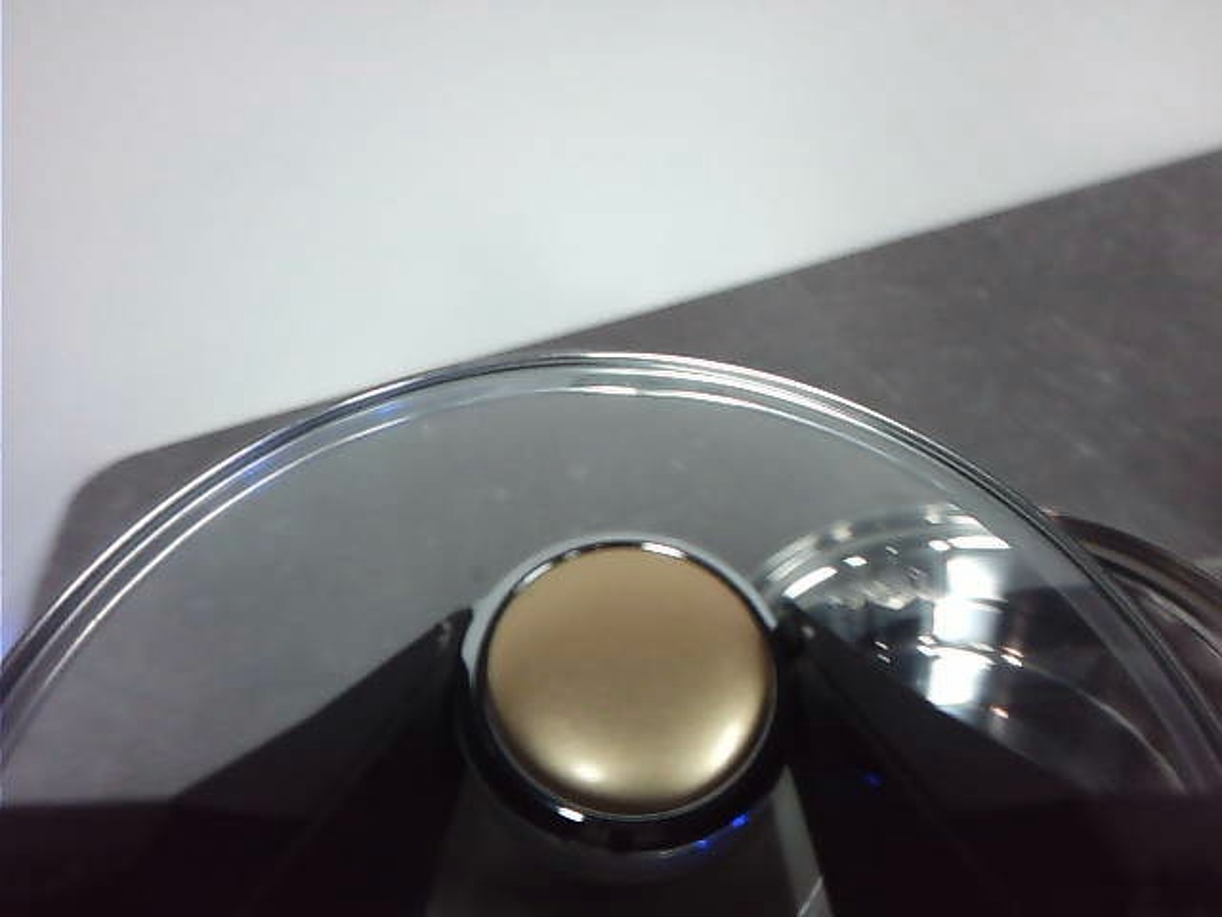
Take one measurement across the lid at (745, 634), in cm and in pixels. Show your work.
True size ≈ 22.1 cm
Endpoints: (31, 633), (1160, 636)
Size in pixels = √((1160 - 31)² + (636 - 633)²) = 1129 px
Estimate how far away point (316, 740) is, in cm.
9.1
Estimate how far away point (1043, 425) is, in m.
0.644
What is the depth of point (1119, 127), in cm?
84.8
